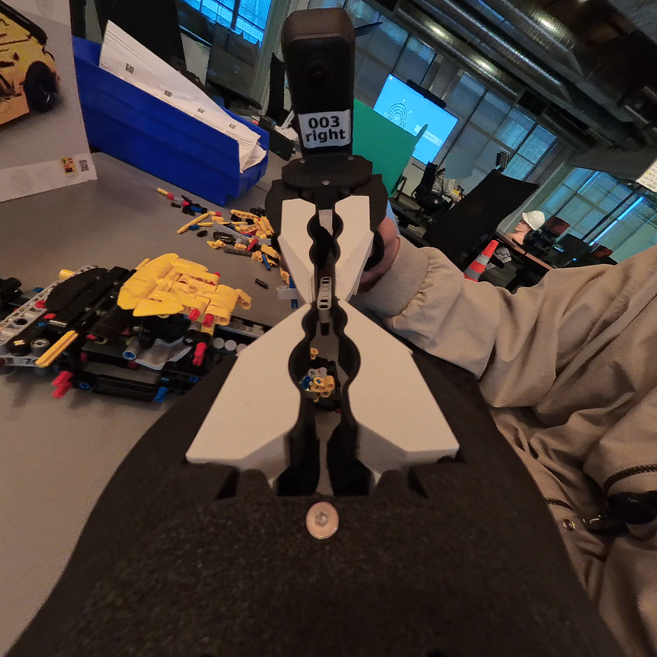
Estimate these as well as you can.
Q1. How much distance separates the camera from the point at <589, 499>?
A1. It's 31 centimetres away.

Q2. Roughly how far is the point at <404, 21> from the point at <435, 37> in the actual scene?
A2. Around 61 centimetres.

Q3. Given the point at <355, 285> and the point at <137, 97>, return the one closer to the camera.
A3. the point at <355, 285>

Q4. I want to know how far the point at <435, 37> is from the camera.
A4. Maybe 462 centimetres.

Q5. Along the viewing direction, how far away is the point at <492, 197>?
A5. Maybe 119 centimetres.

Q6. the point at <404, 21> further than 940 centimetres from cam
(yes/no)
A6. No

